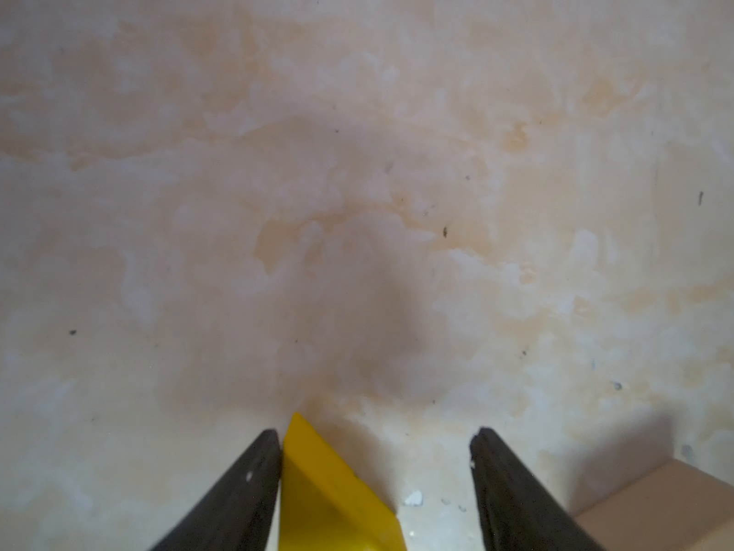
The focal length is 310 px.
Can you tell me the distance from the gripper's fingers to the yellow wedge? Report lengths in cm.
2 centimetres.
